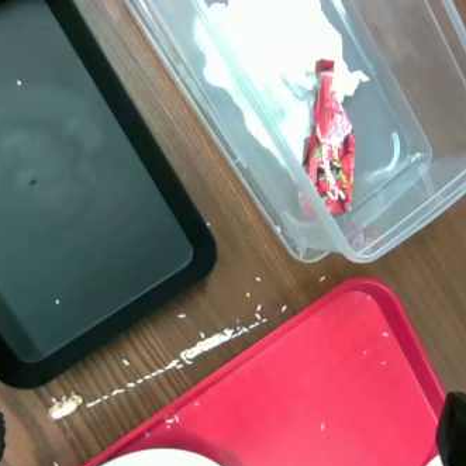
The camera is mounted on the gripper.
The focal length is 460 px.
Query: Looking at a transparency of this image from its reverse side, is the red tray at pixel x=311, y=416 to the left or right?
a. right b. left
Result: b
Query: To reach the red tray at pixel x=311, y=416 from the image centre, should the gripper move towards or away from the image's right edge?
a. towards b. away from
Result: a
